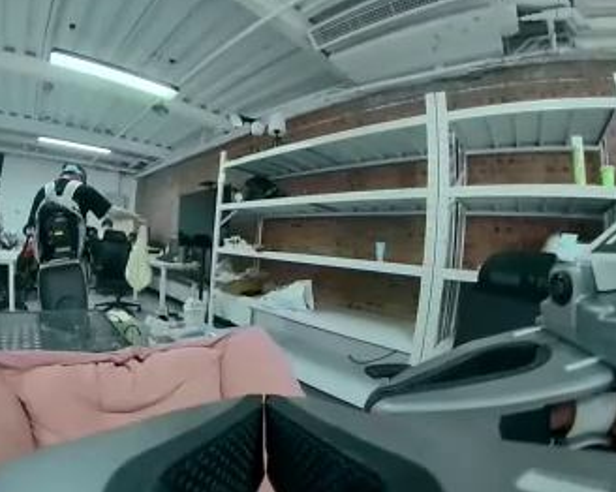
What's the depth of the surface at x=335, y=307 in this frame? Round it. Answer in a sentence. I'd say 2.4 m.
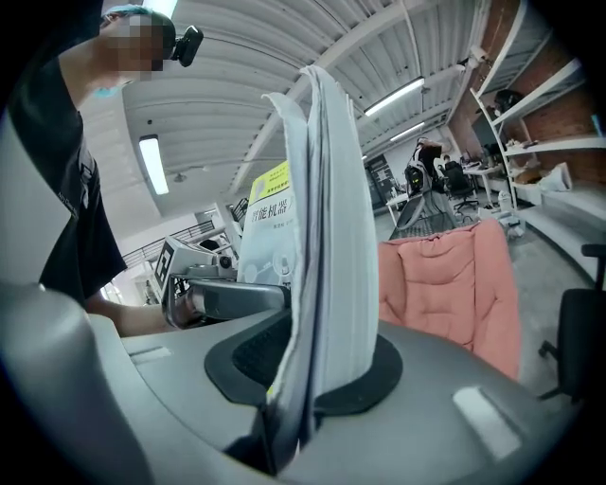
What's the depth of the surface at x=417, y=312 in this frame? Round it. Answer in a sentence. I'd say 0.5 m.
